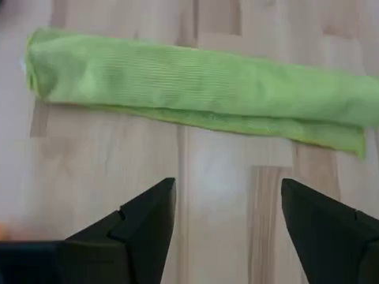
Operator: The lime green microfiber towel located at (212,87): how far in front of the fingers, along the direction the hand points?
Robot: 108 mm.
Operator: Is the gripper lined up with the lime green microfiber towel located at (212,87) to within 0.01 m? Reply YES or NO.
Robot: NO.
